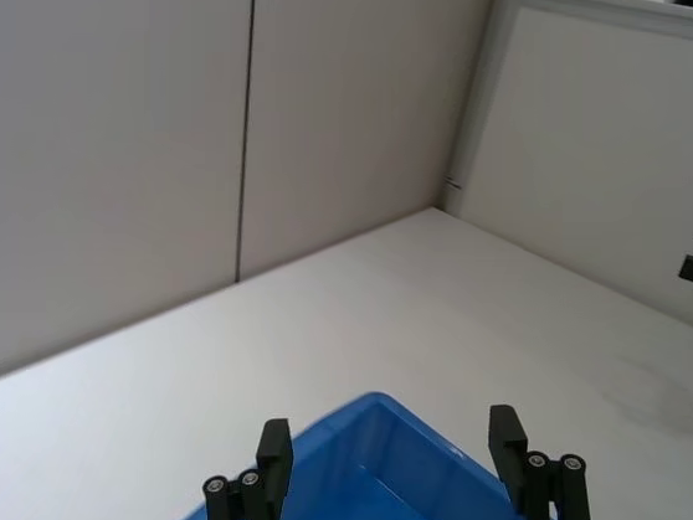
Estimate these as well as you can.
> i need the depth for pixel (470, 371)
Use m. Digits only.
0.491
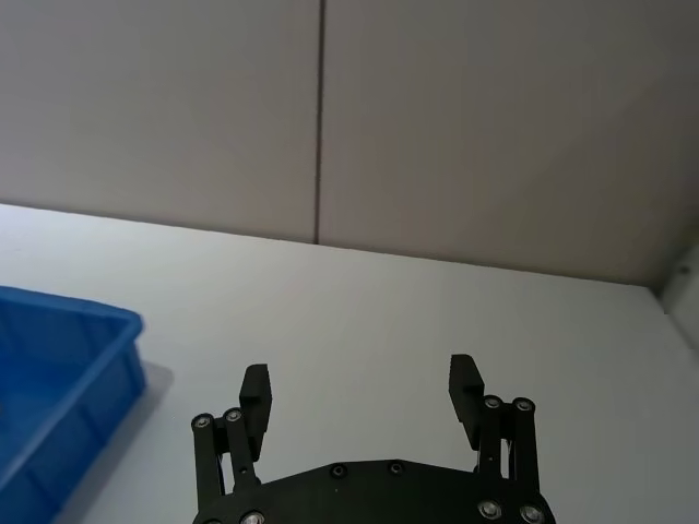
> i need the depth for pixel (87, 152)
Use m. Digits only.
0.554
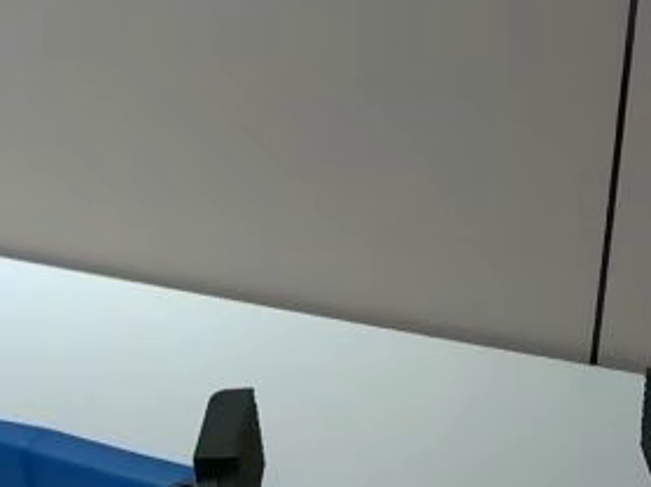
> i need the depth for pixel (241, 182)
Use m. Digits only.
0.629
